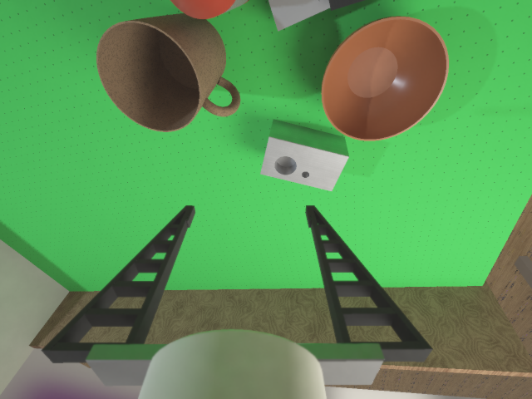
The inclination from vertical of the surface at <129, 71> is 3°.
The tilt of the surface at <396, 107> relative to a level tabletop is 51°.
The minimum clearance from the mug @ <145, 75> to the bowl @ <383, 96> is 9.2 centimetres.
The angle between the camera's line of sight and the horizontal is 48°.
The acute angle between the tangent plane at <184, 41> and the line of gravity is 2°.
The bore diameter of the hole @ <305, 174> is 1.1 centimetres.
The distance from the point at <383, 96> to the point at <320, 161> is 11.1 centimetres.
